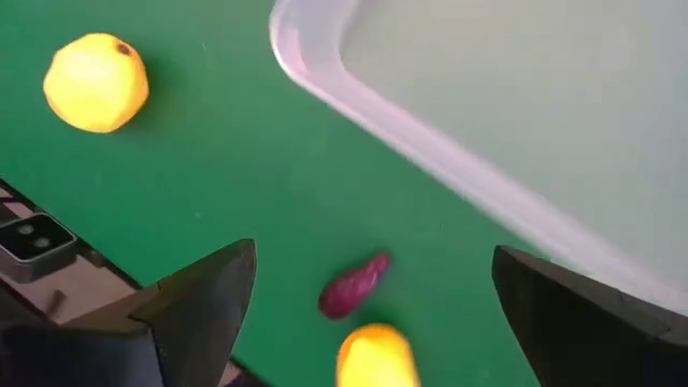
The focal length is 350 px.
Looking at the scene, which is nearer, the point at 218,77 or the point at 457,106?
the point at 457,106

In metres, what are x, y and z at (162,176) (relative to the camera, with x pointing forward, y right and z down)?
(0.261, -0.137, -0.014)

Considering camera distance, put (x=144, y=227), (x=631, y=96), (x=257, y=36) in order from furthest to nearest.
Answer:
(x=144, y=227) > (x=257, y=36) > (x=631, y=96)

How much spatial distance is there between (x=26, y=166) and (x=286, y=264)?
24.8 cm

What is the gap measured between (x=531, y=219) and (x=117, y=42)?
0.264 m

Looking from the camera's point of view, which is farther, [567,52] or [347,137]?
[347,137]

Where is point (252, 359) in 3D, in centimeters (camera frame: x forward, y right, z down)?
(28.7, -7.8, 13.6)

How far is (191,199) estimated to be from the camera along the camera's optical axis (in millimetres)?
259

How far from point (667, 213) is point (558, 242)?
0.052m

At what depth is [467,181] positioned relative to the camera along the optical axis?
201mm

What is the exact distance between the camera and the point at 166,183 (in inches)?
10.29

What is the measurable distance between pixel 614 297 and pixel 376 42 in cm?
16.6

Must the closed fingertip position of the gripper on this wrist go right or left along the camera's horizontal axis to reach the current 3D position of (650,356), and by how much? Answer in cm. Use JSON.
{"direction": "right", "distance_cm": 4.1}

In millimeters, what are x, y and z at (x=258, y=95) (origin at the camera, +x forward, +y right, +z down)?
(223, -56, -65)

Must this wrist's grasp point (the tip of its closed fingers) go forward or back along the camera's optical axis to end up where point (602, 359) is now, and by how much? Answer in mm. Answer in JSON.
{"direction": "back", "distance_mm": 42}

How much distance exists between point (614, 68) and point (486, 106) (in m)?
0.060

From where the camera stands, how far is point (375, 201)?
22.2 cm

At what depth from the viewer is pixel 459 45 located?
0.601 ft

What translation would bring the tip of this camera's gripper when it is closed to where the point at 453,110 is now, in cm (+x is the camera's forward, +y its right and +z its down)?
(8.4, 4.9, -6.6)

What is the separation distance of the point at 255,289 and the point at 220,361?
0.189 meters

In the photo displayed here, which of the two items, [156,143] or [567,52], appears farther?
[156,143]

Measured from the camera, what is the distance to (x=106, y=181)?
27.6 centimetres

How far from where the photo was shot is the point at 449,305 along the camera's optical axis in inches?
8.97

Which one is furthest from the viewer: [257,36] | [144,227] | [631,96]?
[144,227]

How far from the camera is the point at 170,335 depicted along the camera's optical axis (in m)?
0.063

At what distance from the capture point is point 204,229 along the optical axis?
0.263 metres

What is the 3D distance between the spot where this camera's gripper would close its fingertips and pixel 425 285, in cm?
13.3
